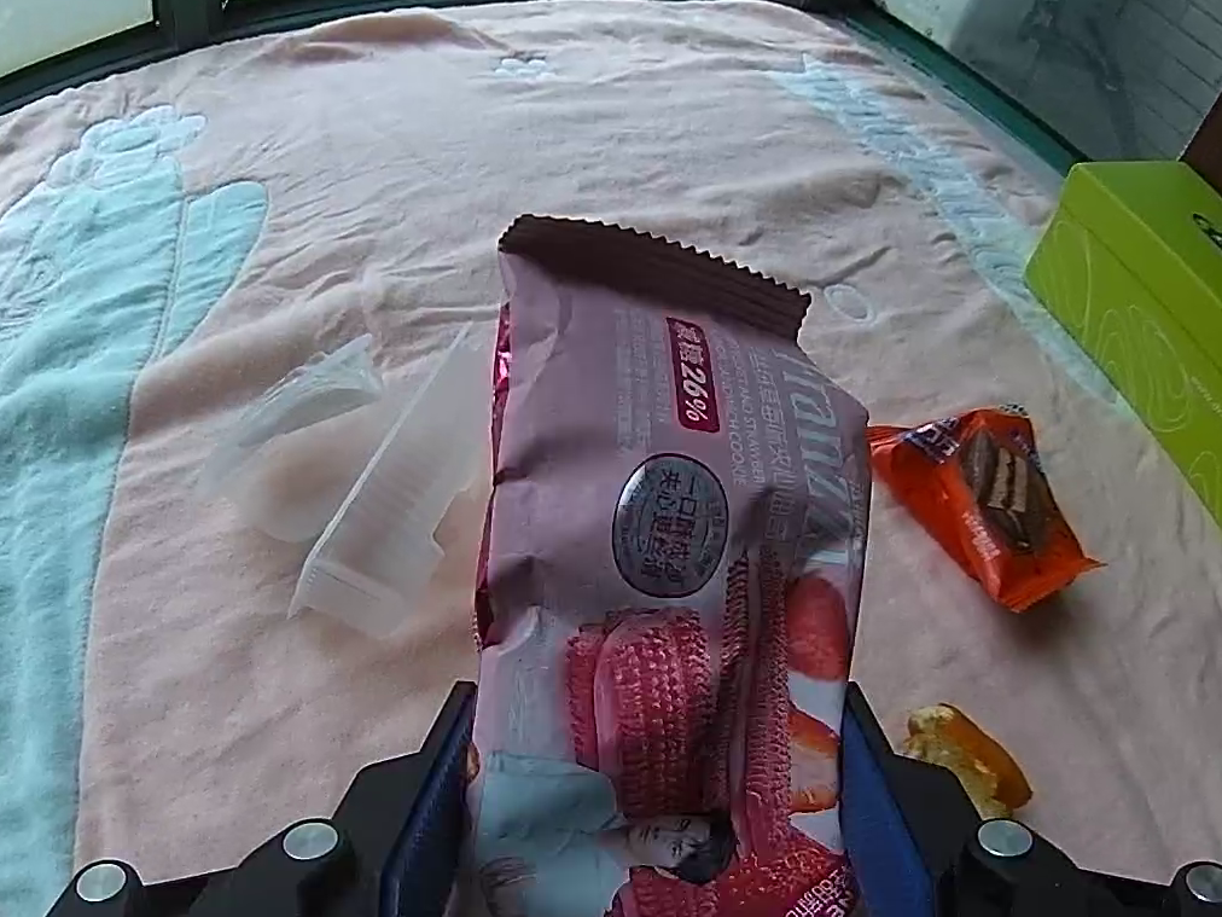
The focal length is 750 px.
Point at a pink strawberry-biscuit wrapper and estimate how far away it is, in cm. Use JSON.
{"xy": [671, 609], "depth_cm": 10.4}
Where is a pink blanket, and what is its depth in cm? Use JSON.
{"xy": [436, 150], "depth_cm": 34.2}
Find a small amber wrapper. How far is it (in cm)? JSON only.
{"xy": [967, 754], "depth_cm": 19.0}
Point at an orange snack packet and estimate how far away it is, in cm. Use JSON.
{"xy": [985, 506], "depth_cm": 23.6}
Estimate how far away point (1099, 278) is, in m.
0.336
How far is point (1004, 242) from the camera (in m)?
0.412
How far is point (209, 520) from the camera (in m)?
0.208
